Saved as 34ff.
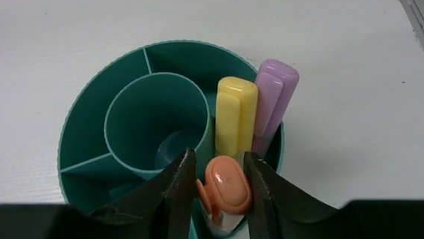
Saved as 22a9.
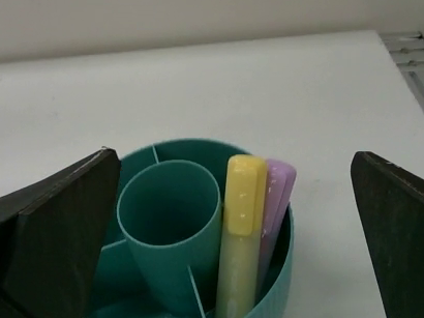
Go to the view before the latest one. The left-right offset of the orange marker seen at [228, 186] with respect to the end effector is 4 millimetres right.
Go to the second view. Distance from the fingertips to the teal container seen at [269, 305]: 118 millimetres.
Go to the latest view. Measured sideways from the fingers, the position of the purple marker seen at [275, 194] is 26 millimetres right.
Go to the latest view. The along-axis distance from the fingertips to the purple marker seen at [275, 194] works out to 37 millimetres.
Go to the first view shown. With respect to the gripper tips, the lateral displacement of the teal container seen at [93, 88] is 91 millimetres left.
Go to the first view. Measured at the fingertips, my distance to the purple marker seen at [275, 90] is 45 millimetres.
